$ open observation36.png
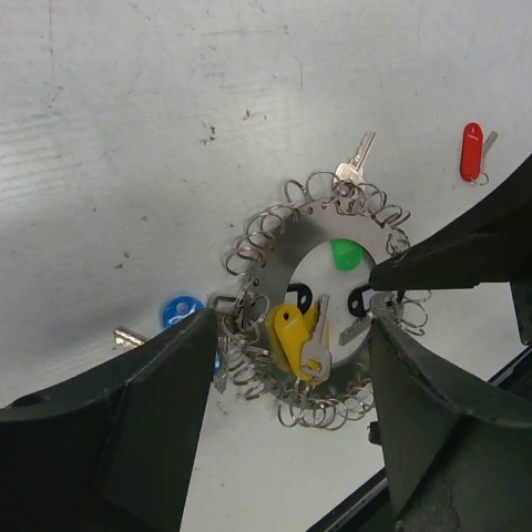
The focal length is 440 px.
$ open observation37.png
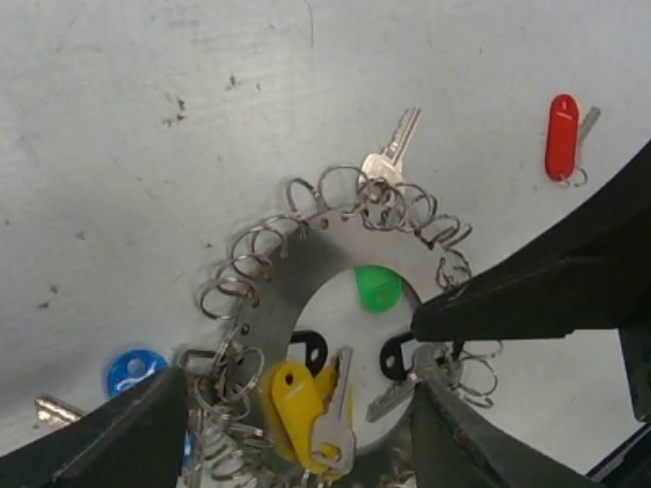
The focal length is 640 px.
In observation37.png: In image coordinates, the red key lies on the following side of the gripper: right.
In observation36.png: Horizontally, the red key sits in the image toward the right.
